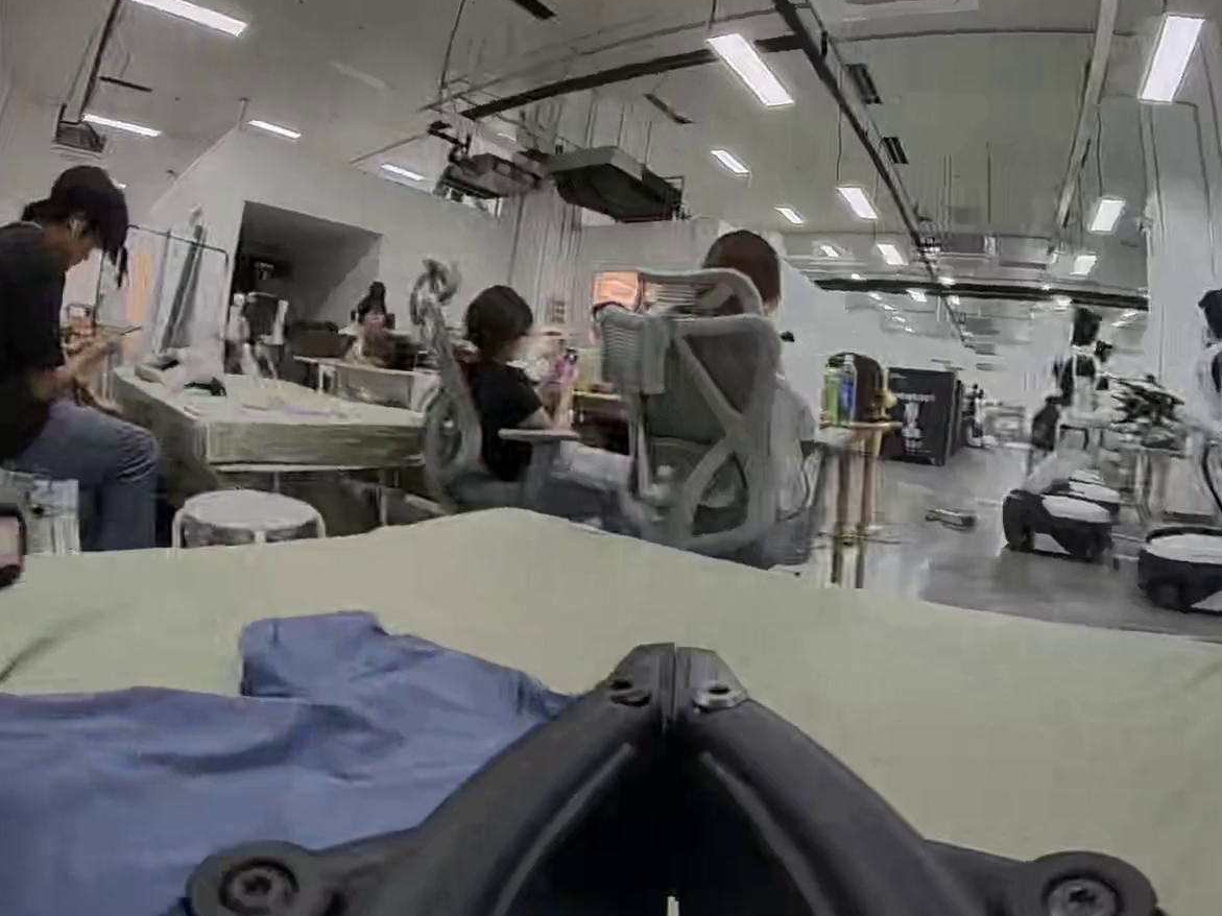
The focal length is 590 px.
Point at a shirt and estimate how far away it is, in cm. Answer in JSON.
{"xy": [500, 390], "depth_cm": 175.2}
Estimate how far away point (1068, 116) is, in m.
5.616
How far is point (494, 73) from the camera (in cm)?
653.2
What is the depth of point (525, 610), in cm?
76.7
